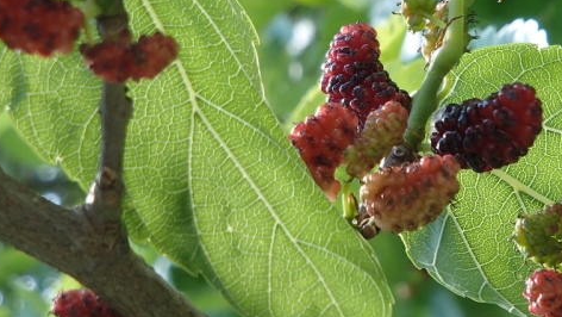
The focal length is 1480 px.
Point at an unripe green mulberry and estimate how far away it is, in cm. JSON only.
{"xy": [411, 192], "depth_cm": 29.2}
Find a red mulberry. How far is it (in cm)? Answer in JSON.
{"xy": [18, 10], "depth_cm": 25.5}
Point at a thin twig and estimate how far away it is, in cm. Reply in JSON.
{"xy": [118, 24], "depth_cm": 26.1}
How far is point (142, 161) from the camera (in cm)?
32.6
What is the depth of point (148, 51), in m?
0.261
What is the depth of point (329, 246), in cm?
32.0
